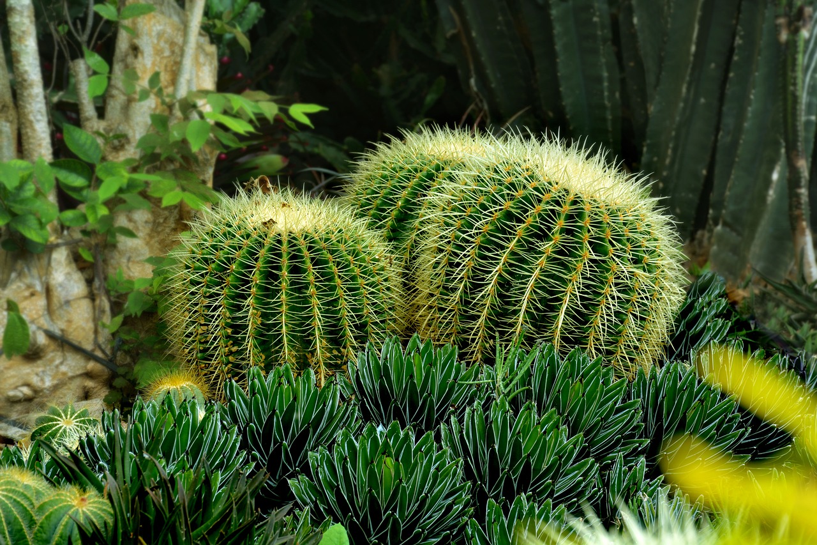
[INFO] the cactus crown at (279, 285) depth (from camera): 181 centimetres.
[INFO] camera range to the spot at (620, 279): 181 centimetres.
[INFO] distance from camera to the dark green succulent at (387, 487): 137 centimetres.
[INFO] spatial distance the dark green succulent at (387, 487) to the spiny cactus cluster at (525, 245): 60 centimetres.
